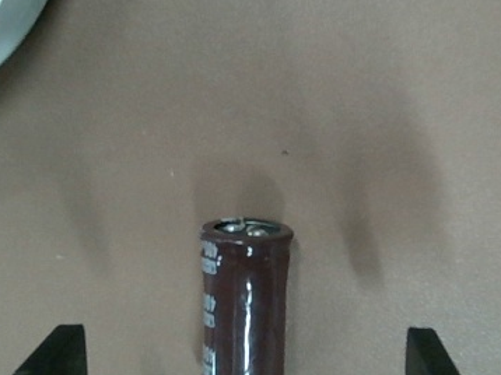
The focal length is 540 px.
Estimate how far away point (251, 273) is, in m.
0.161
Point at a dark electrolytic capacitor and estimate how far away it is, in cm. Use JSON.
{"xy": [242, 249], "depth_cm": 16.0}
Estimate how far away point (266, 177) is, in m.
0.184
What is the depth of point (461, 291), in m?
0.181
